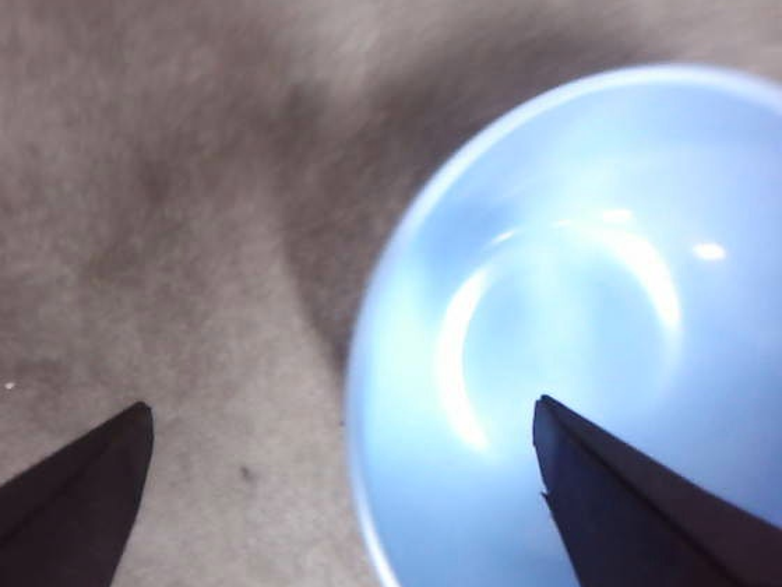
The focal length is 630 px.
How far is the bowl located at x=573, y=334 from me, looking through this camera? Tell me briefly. Close to 17.0 centimetres.
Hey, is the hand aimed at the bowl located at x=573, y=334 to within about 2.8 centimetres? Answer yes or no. No.
